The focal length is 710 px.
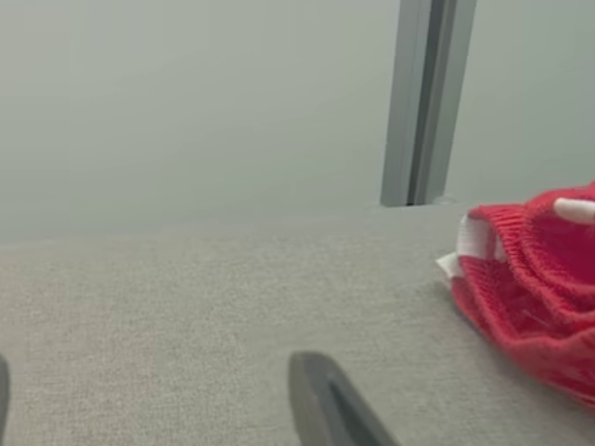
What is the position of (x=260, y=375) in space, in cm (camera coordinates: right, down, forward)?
(-1.4, 6.1, 28.2)

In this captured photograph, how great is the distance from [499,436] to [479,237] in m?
0.089

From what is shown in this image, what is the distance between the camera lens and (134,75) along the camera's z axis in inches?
25.84

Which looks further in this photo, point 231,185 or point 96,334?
point 231,185

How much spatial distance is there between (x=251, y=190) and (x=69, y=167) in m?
0.184

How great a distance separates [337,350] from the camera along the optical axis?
0.298 meters

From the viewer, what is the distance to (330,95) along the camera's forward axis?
0.709 m

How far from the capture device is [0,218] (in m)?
0.682

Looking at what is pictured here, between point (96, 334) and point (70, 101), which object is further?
point (70, 101)

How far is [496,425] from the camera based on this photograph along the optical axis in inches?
10.24

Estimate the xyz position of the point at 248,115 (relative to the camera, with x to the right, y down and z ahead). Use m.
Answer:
(-0.047, -0.102, 0.697)

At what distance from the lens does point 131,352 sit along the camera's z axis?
294 millimetres

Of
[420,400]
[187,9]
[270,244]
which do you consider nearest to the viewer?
[420,400]

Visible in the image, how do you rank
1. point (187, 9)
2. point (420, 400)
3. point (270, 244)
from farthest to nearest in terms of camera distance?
point (187, 9) > point (270, 244) > point (420, 400)

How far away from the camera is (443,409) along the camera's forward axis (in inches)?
10.47

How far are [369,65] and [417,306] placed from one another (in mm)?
416

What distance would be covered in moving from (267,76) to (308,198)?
133 millimetres

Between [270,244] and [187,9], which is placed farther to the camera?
[187,9]

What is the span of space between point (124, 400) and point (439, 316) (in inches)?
5.63

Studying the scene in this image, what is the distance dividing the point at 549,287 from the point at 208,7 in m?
0.467

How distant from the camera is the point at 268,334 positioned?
0.309 m

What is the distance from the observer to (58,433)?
246mm

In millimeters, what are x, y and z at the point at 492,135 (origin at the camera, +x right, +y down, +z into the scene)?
(192, -85, 770)
